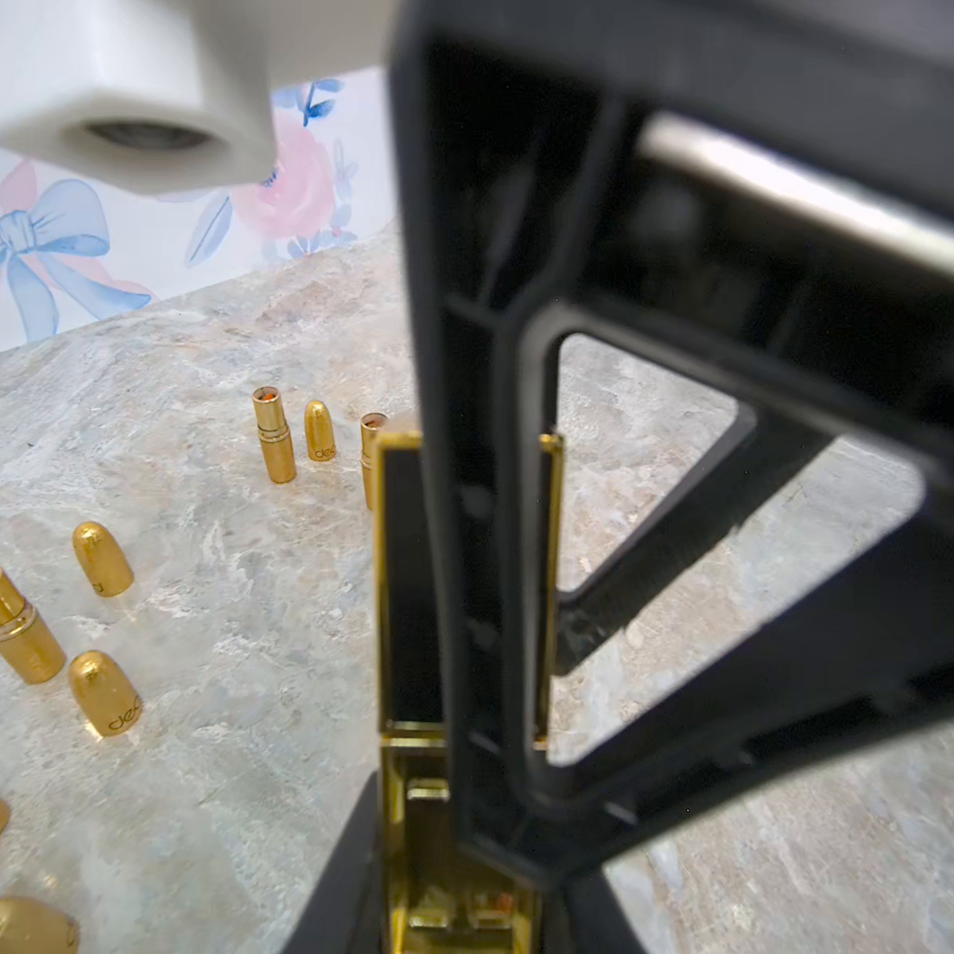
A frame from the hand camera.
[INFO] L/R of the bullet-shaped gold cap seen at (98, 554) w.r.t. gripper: Left
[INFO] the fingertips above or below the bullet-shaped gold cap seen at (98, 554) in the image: Below
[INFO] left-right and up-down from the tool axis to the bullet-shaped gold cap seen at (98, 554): Left by 0.186 meters, down by 0.066 meters
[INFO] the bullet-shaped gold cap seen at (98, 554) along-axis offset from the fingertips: 0.166 meters
